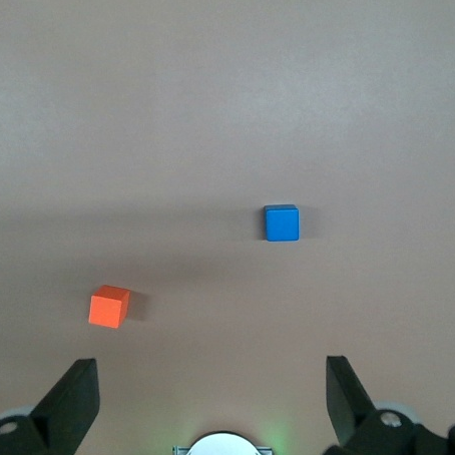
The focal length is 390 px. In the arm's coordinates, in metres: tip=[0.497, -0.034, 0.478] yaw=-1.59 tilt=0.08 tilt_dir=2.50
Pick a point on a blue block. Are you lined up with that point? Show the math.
Blue block: at (281, 217)
Where the gripper would land: (242, 204)
Offset right in the picture ≈ 0.060 m
Offset up in the picture ≈ -0.015 m
Picture right, in the arm's axes = (cos(yaw), sin(yaw)) = (cos(-1.59), sin(-1.59)) = (-0.019, -1.000)
Picture up, in the arm's axes = (-sin(yaw), cos(yaw)) = (1.000, -0.019)
Move = offset right × picture right + offset up × picture up = 0.060 × (-0.019, -1.000) + (-0.015) × (1.000, -0.019) = (-0.016, -0.060) m
Target = tip + move = (0.497, -0.034) + (-0.016, -0.060) = (0.481, -0.094) m
Length of the move = √((-0.016)² + (-0.060)²) = 0.062 m
Lined up (within 0.02 m)? 0.062 ≥ 0.02, so no
